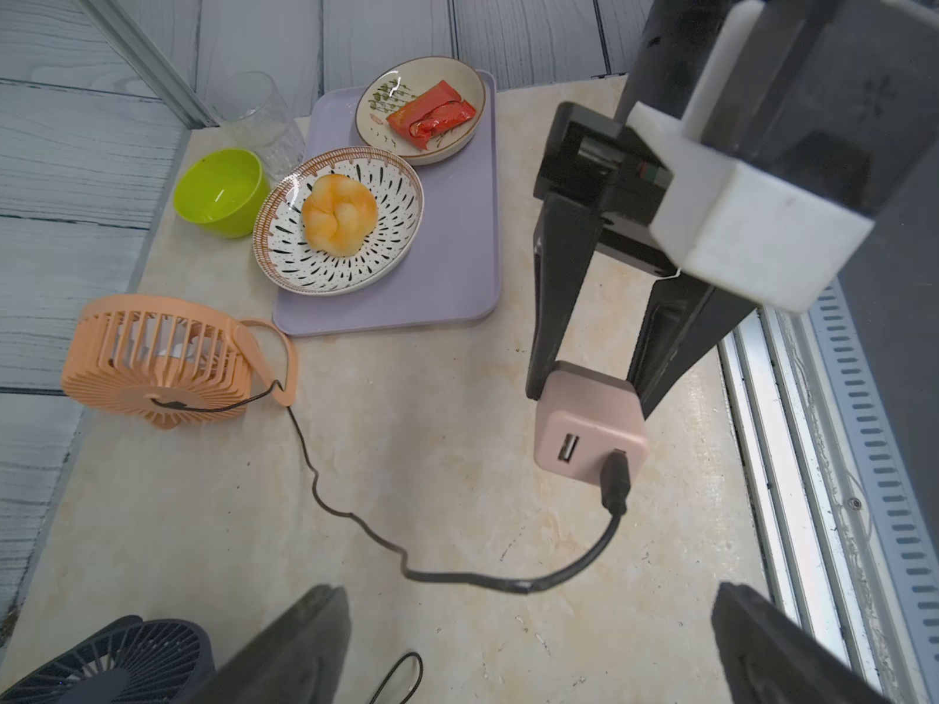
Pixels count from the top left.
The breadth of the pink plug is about 4 centimeters.
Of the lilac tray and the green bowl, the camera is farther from the green bowl.
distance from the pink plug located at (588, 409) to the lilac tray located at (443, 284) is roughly 34 centimeters
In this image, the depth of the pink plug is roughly 15 centimeters.
